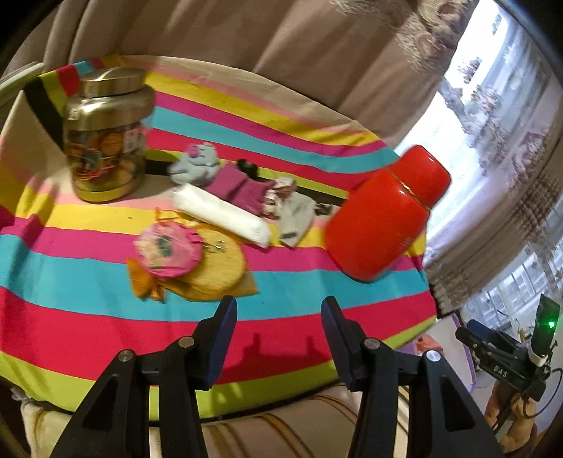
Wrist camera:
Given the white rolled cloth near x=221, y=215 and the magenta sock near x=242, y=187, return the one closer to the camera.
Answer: the white rolled cloth
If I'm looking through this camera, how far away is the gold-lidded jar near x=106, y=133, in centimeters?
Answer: about 16.3 centimeters
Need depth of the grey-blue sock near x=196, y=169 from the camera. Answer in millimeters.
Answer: about 310 millimeters
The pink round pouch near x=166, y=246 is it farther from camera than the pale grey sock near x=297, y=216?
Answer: no
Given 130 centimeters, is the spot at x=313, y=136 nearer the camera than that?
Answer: yes
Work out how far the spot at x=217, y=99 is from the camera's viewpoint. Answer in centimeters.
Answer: about 43.9 centimeters
